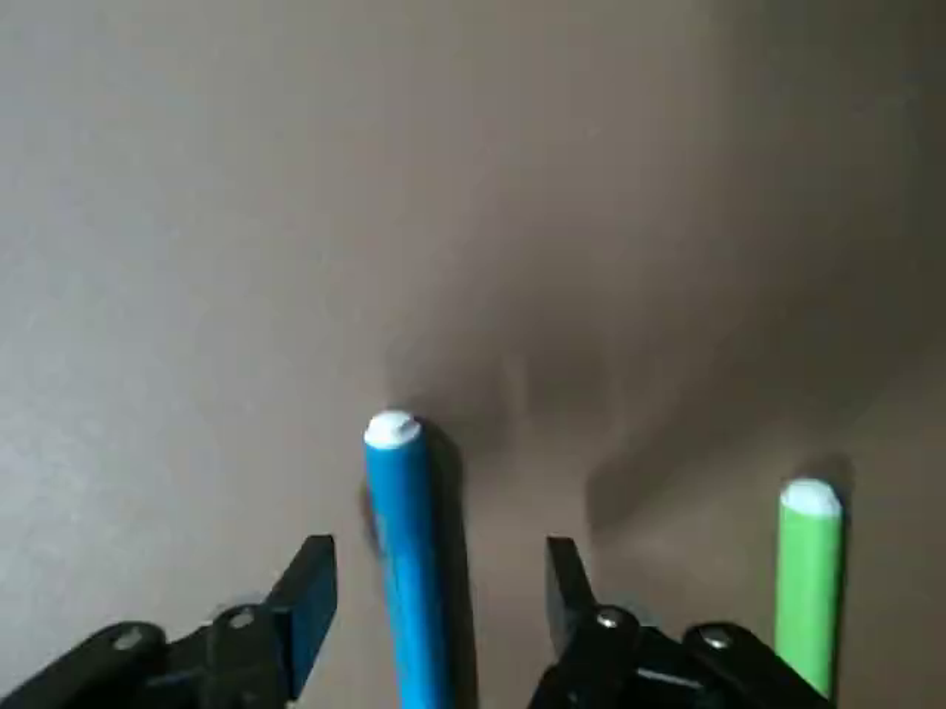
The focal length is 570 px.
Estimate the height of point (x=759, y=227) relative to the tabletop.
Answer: It's 0 mm up.
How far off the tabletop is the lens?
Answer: The camera is at 150 mm.
